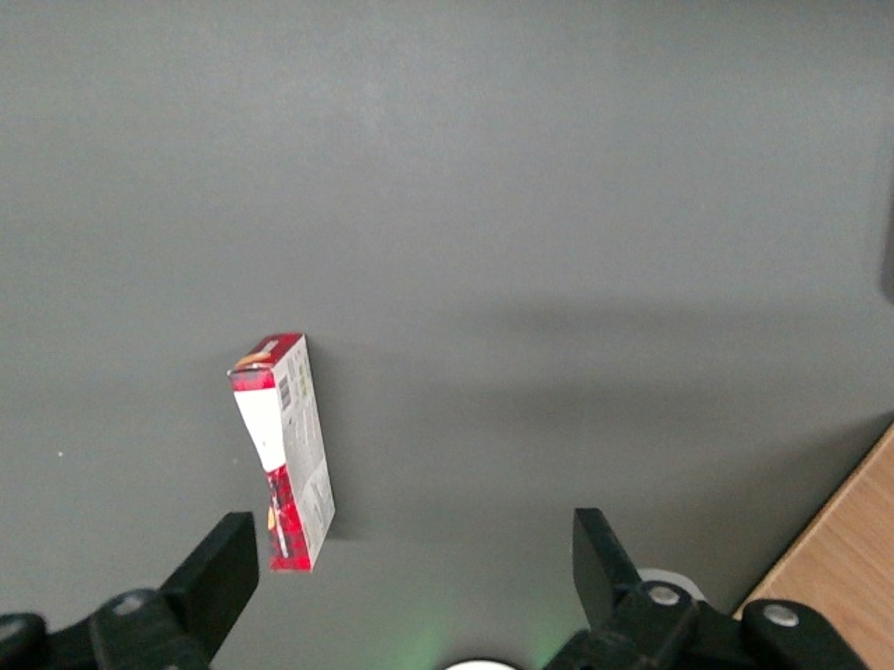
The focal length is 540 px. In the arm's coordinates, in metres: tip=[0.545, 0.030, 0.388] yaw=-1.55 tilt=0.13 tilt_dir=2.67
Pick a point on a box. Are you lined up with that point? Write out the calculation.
Box: pixel (271, 380)
Where the gripper would land: (460, 287)
Offset right in the image ≈ -0.159 m
Offset up in the image ≈ -0.064 m
Image right, in the arm's axes = (cos(yaw), sin(yaw)) = (cos(-1.55), sin(-1.55)) = (0.021, -1.000)
Image up, in the arm's axes = (-sin(yaw), cos(yaw)) = (1.000, 0.021)
Move = offset right * image right + offset up * image up = -0.159 * (0.021, -1.000) + (-0.064) * (1.000, 0.021) = (-0.067, 0.158) m
New position = tip + move = (0.545, 0.030) + (-0.067, 0.158) = (0.478, 0.188) m
Length of the move = sqrt((-0.067)^2 + 0.158^2) = 0.172 m
Lined up (within 0.02 m)? 0.172 >= 0.02, so no
